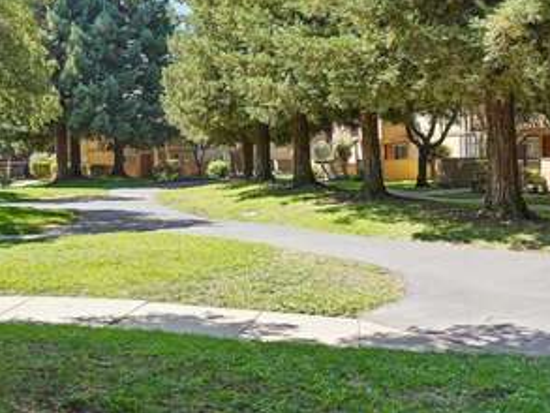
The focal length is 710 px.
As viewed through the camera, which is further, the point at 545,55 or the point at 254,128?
the point at 254,128

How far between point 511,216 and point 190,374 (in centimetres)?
1200

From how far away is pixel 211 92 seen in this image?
2767 centimetres

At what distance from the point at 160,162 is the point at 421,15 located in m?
47.0

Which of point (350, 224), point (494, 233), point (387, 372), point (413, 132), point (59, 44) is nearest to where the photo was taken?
point (387, 372)

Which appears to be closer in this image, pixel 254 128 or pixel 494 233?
pixel 494 233

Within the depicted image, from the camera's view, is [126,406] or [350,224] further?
[350,224]

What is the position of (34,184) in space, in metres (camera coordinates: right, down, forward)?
(-15.10, -1.44, 45.64)

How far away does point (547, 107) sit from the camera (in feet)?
60.2

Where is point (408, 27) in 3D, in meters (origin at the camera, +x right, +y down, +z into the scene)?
(2.52, -3.39, 13.08)

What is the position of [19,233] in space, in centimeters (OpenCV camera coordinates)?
(-573, 58, 1642)

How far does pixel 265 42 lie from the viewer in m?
21.4

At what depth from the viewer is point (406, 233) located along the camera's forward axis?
1552 cm

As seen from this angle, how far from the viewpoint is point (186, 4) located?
2840cm

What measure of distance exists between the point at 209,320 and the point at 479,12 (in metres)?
8.93

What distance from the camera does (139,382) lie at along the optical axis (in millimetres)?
4991

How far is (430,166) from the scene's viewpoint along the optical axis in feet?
121

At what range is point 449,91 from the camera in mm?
13668

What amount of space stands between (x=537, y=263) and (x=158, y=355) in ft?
24.8

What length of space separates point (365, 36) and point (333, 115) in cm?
1158

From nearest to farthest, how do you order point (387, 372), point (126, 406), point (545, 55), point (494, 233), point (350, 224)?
point (126, 406)
point (387, 372)
point (545, 55)
point (494, 233)
point (350, 224)

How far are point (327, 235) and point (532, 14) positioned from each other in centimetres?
691

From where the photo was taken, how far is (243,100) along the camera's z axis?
26.6 meters
